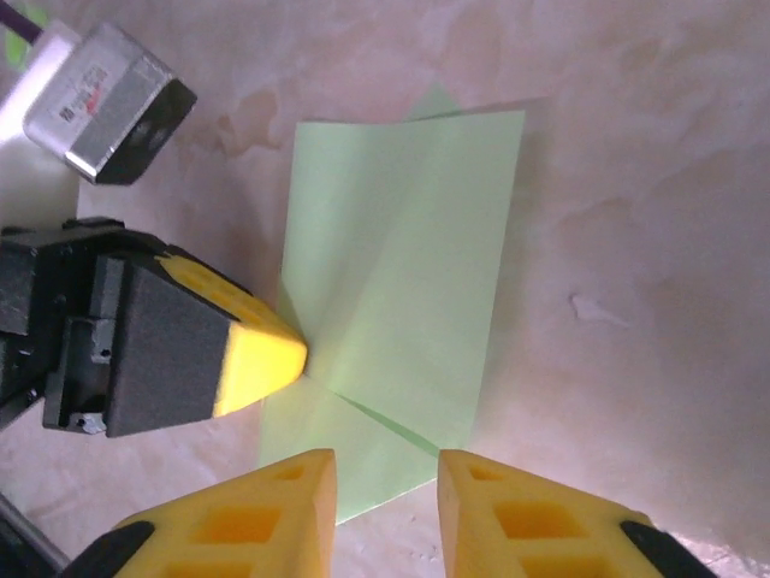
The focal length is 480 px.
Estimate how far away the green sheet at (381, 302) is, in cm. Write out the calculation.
Physical span ≈ 14.8 cm
Endpoints: (347, 518), (411, 122)
Apparent span = √((411 - 347)² + (518 - 122)²) = 401 px
Distance from the camera = focal length · physical span / apparent span = 480 · 14.8 / 401 = 17.7 cm
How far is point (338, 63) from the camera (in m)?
0.178
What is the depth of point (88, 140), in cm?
13.6
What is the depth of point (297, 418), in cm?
19.5
